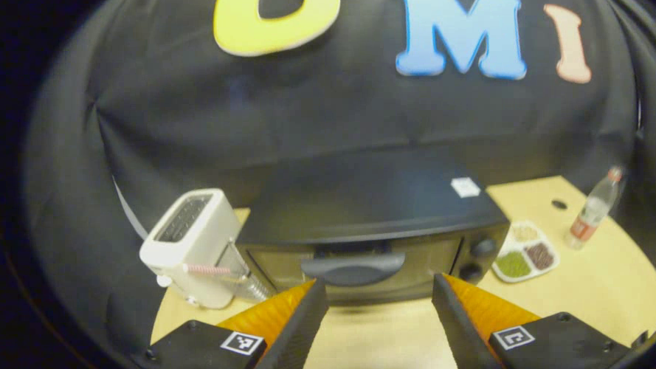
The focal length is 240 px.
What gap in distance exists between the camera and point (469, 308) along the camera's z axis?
8.9 cm

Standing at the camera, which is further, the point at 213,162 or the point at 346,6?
the point at 213,162

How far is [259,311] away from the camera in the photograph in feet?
0.358

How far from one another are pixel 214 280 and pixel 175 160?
19.32 inches

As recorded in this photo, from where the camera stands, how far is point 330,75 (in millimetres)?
492

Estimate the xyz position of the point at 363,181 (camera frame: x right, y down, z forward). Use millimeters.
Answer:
(50, -4, 334)

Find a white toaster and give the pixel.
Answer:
(193, 245)

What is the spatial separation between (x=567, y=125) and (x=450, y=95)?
44.8 cm

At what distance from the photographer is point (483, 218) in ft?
0.732

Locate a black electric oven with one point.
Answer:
(372, 235)

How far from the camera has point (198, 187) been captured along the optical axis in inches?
28.36

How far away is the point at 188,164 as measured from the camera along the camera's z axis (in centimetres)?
66.4

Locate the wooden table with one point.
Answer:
(587, 285)

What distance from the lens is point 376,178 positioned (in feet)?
1.103

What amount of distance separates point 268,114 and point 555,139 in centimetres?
85.7

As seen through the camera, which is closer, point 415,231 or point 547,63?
point 415,231

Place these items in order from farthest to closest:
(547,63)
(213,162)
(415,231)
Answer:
(213,162), (547,63), (415,231)

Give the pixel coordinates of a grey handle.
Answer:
[353, 269]

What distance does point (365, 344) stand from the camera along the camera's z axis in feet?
0.889

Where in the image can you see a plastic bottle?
[593, 208]

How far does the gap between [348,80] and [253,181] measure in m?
0.411

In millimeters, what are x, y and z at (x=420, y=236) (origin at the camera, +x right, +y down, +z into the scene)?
(95, 63, 229)
